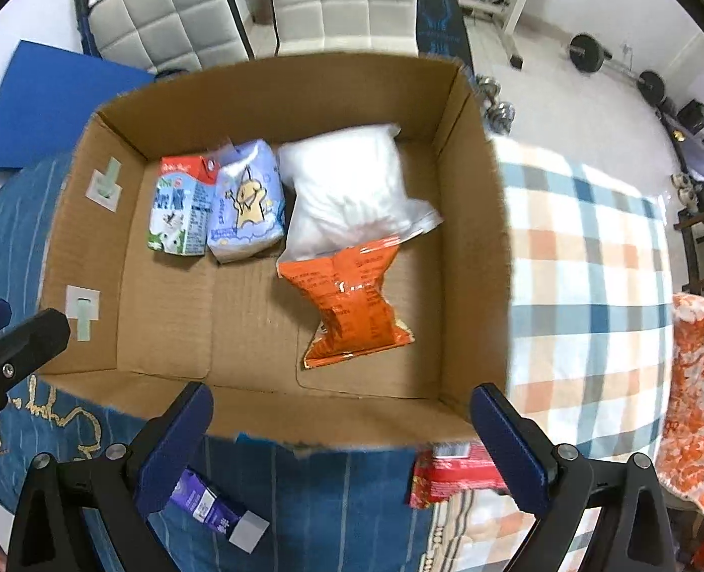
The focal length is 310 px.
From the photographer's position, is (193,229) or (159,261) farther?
(159,261)

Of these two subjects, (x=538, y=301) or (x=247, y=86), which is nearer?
(x=247, y=86)

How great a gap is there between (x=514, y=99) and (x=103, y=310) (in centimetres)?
158.4

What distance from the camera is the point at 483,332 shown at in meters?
0.173

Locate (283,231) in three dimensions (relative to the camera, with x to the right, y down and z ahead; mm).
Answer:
(-52, -42, 230)

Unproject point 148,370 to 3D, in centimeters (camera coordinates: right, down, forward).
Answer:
(-19.0, 7.8, 23.7)

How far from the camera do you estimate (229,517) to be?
21.0cm

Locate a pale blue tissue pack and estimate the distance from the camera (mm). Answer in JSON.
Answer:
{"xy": [247, 203], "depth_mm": 226}

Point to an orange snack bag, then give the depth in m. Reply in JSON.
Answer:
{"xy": [350, 302], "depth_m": 0.199}

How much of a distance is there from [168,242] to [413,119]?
0.229 m

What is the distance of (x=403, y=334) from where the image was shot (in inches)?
9.21

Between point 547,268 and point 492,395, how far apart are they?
8.71 inches

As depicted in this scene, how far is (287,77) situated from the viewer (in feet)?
0.644

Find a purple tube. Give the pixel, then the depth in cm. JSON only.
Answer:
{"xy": [215, 508], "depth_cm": 21.2}

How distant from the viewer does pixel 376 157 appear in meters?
0.206

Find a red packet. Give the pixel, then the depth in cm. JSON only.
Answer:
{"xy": [449, 478], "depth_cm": 20.2}

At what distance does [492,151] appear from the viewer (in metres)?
0.163

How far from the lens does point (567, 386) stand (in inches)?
9.20

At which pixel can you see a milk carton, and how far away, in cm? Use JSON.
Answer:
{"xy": [182, 214], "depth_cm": 21.5}

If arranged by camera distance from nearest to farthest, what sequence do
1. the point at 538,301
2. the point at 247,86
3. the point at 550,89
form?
1. the point at 247,86
2. the point at 538,301
3. the point at 550,89

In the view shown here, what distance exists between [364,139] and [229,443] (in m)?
0.272

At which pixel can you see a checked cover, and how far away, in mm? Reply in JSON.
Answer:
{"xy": [590, 281], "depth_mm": 249}

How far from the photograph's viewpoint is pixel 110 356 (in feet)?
0.754
